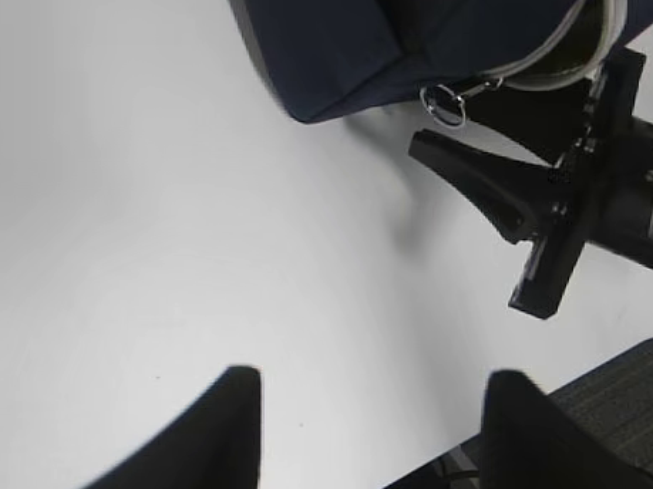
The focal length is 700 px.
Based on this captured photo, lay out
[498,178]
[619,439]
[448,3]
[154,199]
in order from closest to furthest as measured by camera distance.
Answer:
[448,3] → [498,178] → [154,199] → [619,439]

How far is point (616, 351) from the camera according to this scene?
456 mm

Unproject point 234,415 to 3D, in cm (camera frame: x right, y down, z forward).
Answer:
(-1.3, 2.4, 9.7)

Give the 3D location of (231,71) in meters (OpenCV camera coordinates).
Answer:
(-0.050, -0.092, 0.376)

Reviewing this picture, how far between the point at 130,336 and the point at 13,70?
0.14 m

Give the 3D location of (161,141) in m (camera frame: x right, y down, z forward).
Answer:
(-0.084, -0.053, 0.363)

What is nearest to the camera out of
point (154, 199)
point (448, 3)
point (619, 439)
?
point (448, 3)

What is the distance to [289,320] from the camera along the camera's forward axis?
38.3 centimetres

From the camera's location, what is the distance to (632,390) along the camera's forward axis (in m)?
1.32

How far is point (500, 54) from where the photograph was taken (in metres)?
0.25

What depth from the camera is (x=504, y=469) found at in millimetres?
104

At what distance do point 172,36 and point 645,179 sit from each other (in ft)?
0.79

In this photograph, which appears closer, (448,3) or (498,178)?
(448,3)

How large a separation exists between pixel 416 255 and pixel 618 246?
0.14 meters

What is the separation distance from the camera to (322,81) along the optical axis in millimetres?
334

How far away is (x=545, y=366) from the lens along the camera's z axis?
43.8cm

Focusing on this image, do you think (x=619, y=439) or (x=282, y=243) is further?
(x=619, y=439)

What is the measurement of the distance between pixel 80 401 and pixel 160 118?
0.14 meters

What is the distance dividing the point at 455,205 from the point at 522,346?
0.10m

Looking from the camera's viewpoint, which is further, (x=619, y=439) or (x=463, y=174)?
(x=619, y=439)

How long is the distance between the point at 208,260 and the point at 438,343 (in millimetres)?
145

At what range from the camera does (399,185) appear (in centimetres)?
40.8

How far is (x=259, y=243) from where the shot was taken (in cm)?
37.9
